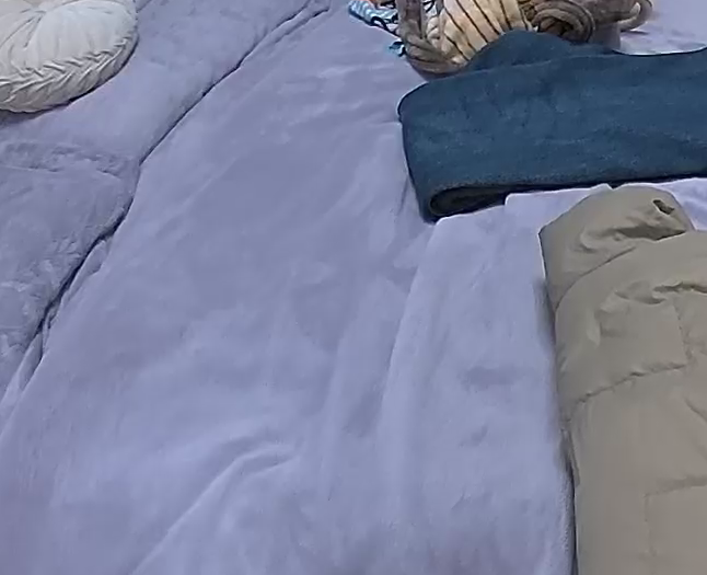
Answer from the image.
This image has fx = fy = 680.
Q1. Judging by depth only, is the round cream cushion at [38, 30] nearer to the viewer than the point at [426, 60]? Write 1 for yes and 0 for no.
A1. 0

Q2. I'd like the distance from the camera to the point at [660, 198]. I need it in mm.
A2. 406

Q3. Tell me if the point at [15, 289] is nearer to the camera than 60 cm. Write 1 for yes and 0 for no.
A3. 0

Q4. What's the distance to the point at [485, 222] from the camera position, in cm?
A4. 59.3

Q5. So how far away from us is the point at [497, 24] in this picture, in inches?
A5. 29.8

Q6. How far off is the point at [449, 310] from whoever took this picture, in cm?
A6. 52.2

